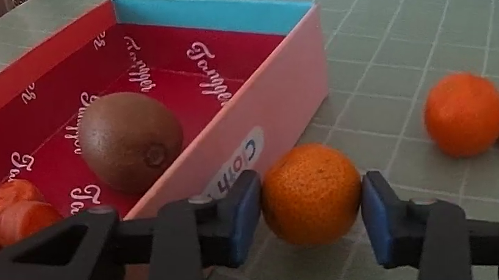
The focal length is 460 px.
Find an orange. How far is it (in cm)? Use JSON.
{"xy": [310, 192], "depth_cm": 12.6}
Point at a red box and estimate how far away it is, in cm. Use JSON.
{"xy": [222, 63], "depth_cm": 28.8}
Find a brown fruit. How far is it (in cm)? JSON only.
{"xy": [130, 137], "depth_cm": 19.5}
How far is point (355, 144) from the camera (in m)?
0.23
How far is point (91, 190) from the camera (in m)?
0.21
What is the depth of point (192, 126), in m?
0.25
